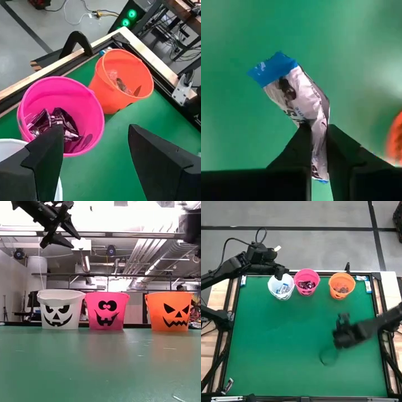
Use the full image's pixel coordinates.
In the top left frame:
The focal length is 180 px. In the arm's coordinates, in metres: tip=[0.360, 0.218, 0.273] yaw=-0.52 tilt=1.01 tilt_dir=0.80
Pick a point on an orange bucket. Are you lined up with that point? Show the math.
Orange bucket: pixel (123, 78)
Where the gripper would land if lowered straight down: (30, 196)
Error right in the picture ≈ 0.201 m
Error up in the picture ≈ 0.303 m
Picture right, in the arm's axes = (cos(yaw), sin(yaw)) = (cos(-0.52), sin(-0.52)) = (0.868, -0.497)
Picture up, in the arm's axes = (-sin(yaw), cos(yaw)) = (0.497, 0.868)
Move = error right × picture right + error up × picture up = 0.201 × (0.868, -0.497) + 0.303 × (0.497, 0.868) = (0.325, 0.163) m
Goal = tip + move = (0.360, 0.218) + (0.325, 0.163) = (0.685, 0.381) m
Length of the move = √(0.325² + 0.163²) = 0.364 m
Lined up (within 0.02 m)? 0.364 ≥ 0.02, so no
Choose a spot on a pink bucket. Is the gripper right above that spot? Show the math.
Pink bucket: pixel (61, 112)
Where the gripper would land if lowered straight down: (30, 196)
Error right in the picture ≈ 0.035 m
Error up in the picture ≈ 0.162 m
Picture right, in the arm's axes = (cos(yaw), sin(yaw)) = (cos(-0.52), sin(-0.52)) = (0.868, -0.497)
Picture up, in the arm's axes = (-sin(yaw), cos(yaw)) = (0.497, 0.868)
Move = error right × picture right + error up × picture up = 0.035 × (0.868, -0.497) + 0.162 × (0.497, 0.868) = (0.111, 0.123) m
Goal = tip + move = (0.360, 0.218) + (0.111, 0.123) = (0.471, 0.341) m
Length of the move = √(0.111² + 0.123²) = 0.166 m
Lined up (within 0.02 m)? 0.166 ≥ 0.02, so no
